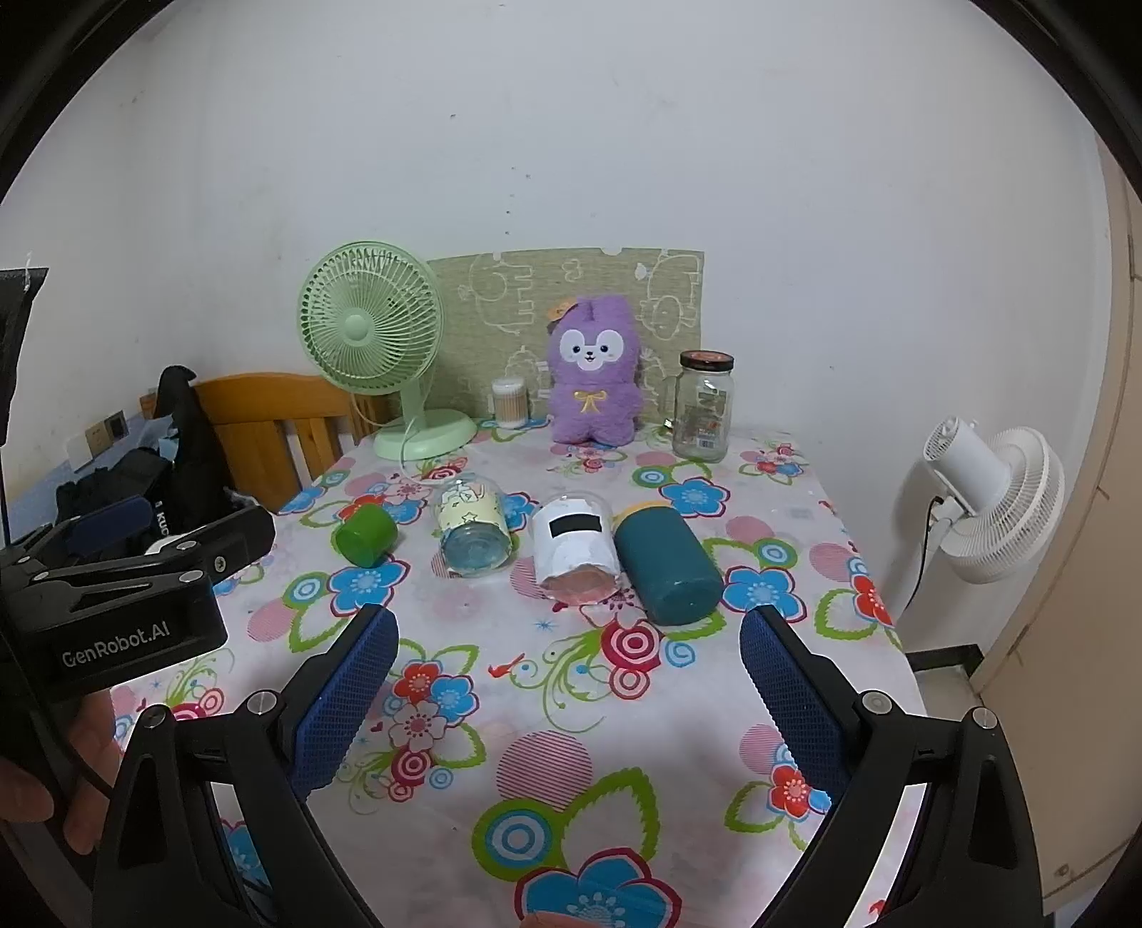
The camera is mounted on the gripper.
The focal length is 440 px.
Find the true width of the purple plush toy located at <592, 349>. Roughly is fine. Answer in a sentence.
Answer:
Measured across, the purple plush toy located at <592, 349> comes to 12 centimetres.
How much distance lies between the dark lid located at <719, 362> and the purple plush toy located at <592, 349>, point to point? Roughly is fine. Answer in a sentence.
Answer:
The distance of the dark lid located at <719, 362> from the purple plush toy located at <592, 349> is about 18 centimetres.
